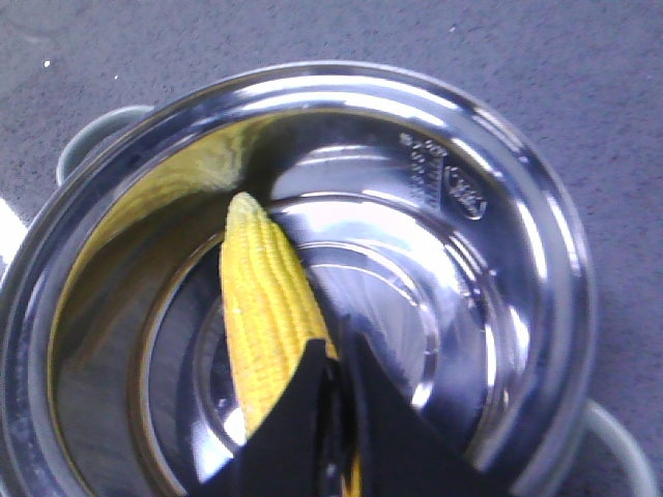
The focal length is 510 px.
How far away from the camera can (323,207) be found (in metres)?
0.30

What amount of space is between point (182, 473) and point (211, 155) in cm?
16.5

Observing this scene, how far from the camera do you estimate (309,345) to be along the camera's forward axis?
0.11 meters

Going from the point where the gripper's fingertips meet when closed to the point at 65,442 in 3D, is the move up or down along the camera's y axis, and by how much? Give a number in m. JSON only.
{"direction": "down", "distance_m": 0.051}

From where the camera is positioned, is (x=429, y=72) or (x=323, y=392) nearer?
(x=323, y=392)

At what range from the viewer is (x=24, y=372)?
0.21 metres

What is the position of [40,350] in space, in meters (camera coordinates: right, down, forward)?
(-0.118, 0.047, 0.212)

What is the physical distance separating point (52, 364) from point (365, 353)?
16.8cm

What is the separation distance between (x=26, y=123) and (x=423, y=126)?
15.71 inches

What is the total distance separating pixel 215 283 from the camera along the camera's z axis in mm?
302

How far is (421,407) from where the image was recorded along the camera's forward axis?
0.26 metres

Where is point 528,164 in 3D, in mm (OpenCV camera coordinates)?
(82, -30, 209)

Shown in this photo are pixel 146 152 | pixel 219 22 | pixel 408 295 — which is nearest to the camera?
pixel 146 152

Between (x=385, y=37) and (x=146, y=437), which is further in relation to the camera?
(x=385, y=37)

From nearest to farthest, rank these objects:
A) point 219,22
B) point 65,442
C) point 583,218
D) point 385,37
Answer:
point 65,442
point 583,218
point 385,37
point 219,22

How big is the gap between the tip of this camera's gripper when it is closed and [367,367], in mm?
22

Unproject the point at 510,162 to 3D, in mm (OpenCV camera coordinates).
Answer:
(76, -31, 214)

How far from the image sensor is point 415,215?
10.79 inches

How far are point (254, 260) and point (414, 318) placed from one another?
9.5cm

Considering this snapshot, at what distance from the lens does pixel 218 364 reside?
0.29m

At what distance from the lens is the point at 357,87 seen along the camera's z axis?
24.5 centimetres

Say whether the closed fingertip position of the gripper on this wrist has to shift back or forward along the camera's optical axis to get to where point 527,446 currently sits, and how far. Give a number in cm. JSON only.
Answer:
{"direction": "forward", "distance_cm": 4.3}

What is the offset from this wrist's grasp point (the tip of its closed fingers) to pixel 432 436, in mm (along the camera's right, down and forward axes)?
(12, -3, -41)

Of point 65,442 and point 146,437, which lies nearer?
point 65,442

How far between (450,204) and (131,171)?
0.16 meters

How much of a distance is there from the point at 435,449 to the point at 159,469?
0.770 feet

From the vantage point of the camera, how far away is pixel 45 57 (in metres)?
0.52
